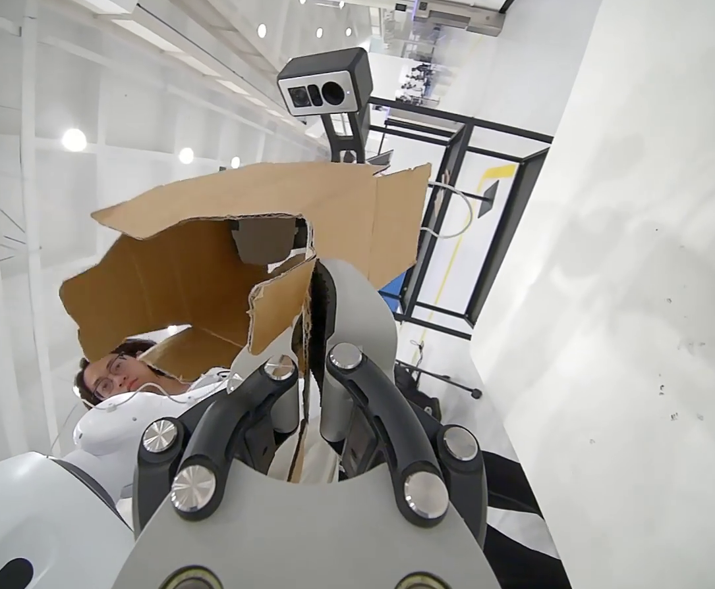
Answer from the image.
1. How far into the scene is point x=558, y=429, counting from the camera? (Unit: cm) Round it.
Roughly 33 cm.
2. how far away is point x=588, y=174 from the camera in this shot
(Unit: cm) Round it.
Roughly 37 cm.
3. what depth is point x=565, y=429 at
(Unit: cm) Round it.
Roughly 32 cm.
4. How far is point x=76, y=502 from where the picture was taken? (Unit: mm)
Roughly 282 mm.
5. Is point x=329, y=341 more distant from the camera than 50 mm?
Yes.
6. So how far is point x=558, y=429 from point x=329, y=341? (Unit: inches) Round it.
Roughly 13 in.
